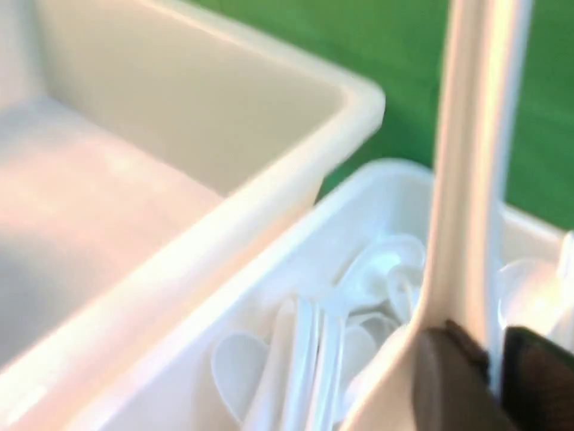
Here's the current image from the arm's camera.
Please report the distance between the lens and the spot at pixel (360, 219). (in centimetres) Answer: 38.8 centimetres
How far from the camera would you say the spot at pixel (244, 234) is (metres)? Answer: 0.292 metres
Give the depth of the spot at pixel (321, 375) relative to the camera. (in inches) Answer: 11.1 inches
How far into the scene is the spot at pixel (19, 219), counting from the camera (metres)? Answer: 0.481 metres
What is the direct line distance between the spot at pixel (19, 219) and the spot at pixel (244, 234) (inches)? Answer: 11.3 inches
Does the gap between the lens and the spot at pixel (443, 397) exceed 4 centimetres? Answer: yes
